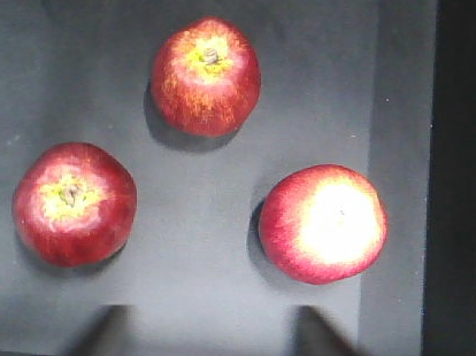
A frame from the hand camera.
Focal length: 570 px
How much approach distance remains between the fingertips and the dark red apple at (75, 196)? Measure in centimeters.
around 20.2 cm

For alignment with the dark red apple at (75, 196), would you move the gripper left or right?
left

